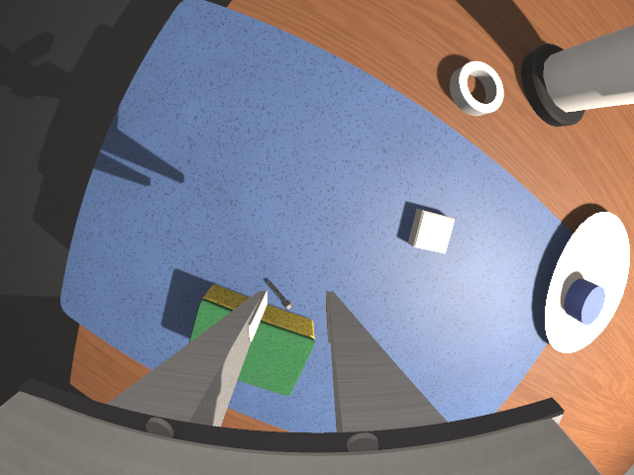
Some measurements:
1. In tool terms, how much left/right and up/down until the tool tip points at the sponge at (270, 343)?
27 millimetres to the left, 72 millimetres down
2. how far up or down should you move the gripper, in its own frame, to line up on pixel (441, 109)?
121 millimetres up
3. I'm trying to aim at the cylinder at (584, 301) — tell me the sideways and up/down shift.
311 millimetres to the right, 63 millimetres down
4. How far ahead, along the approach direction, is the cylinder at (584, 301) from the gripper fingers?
about 106 millimetres
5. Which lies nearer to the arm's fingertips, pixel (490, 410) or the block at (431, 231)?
the block at (431, 231)
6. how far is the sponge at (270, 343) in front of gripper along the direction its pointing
about 83 millimetres
